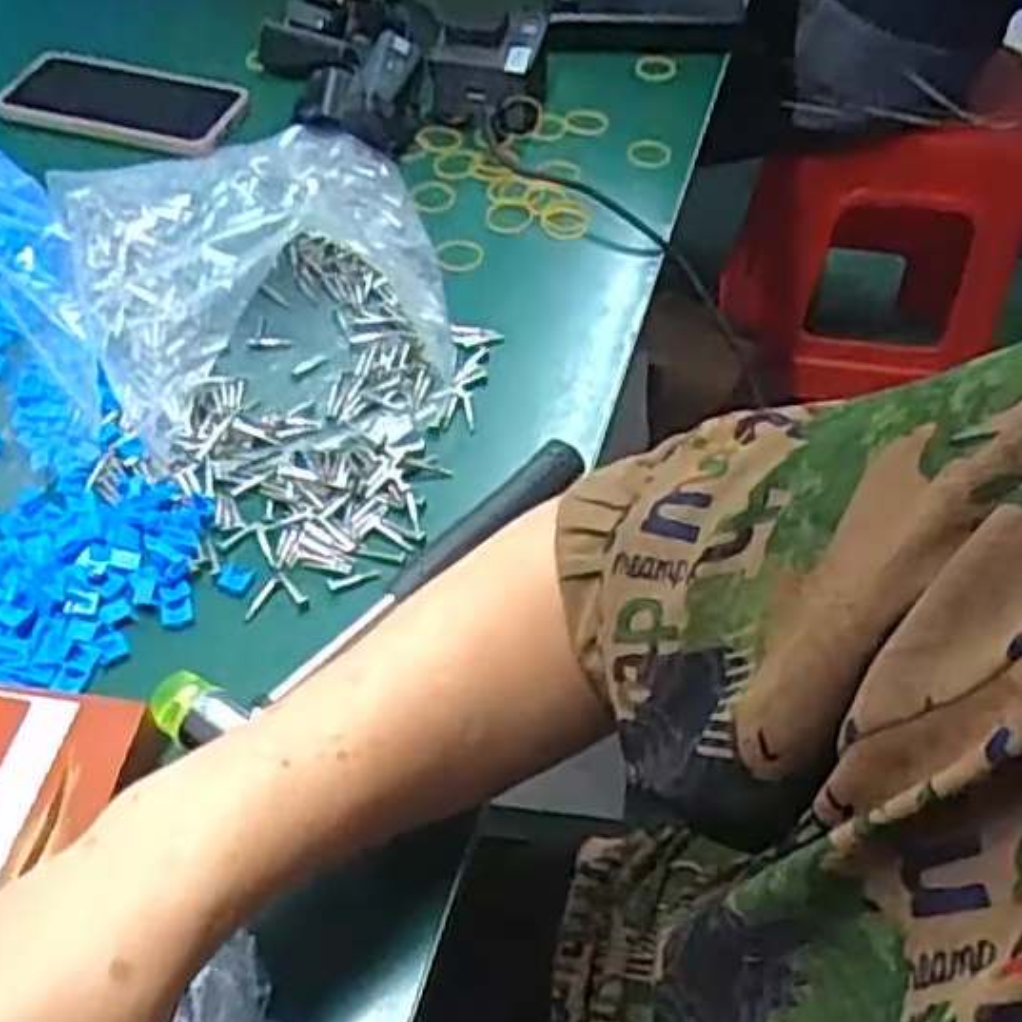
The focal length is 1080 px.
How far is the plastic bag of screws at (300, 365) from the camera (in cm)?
60.6
